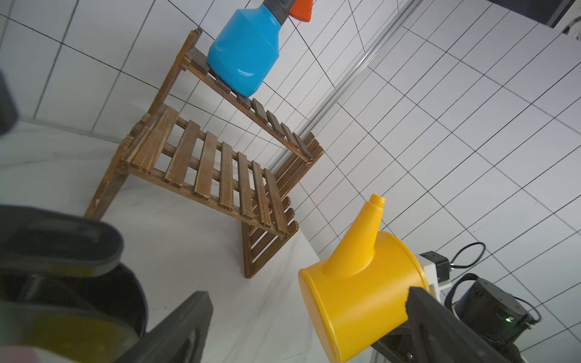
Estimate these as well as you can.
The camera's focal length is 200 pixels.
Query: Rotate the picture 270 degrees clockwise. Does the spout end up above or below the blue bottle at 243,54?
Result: above
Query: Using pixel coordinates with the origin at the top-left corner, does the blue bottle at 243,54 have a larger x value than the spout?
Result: no
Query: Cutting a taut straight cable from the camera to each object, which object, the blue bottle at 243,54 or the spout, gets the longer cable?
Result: the blue bottle
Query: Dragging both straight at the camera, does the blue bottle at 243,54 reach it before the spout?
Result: no
